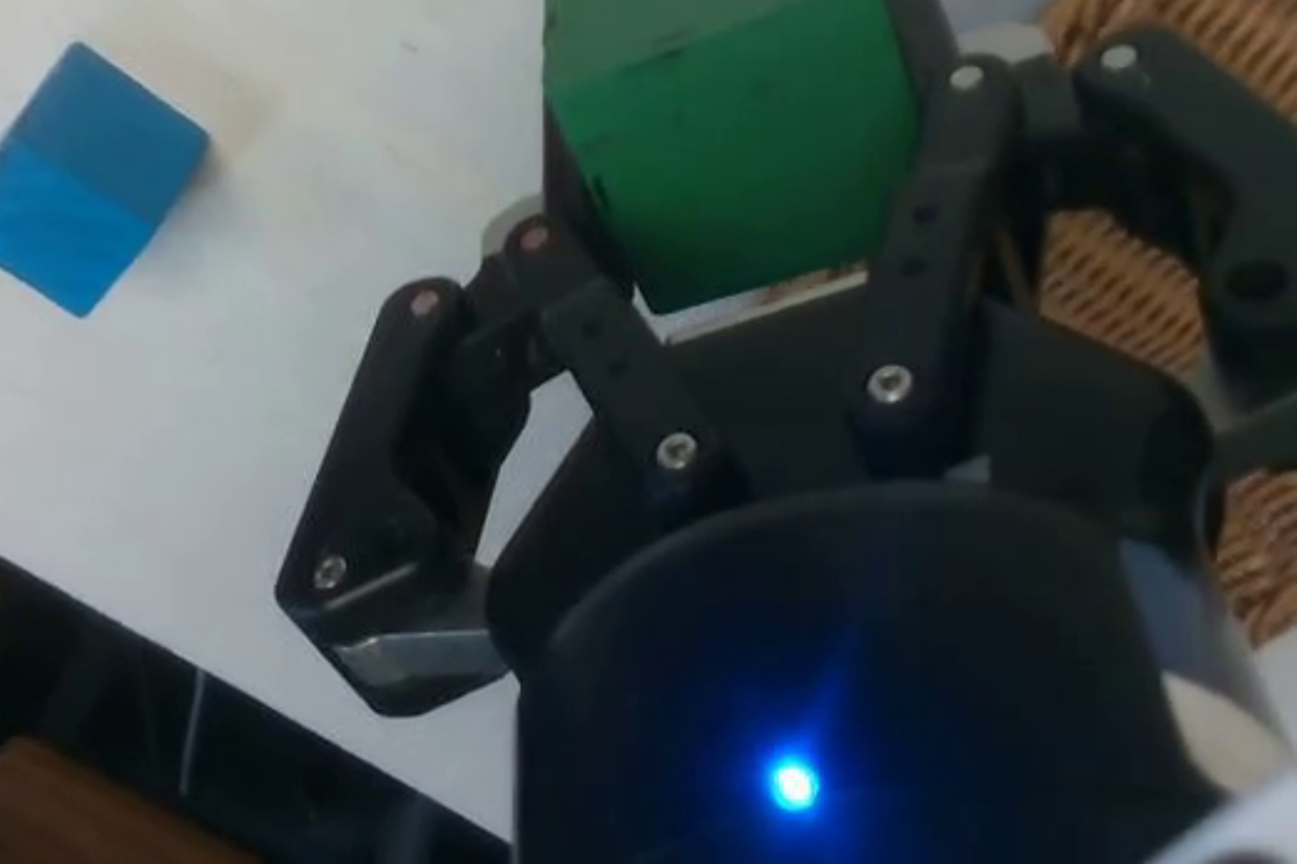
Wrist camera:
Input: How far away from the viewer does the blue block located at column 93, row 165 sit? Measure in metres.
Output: About 0.435 m
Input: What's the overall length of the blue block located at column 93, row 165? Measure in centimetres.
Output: About 6.7 cm
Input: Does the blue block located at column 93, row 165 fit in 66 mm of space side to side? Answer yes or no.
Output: Yes
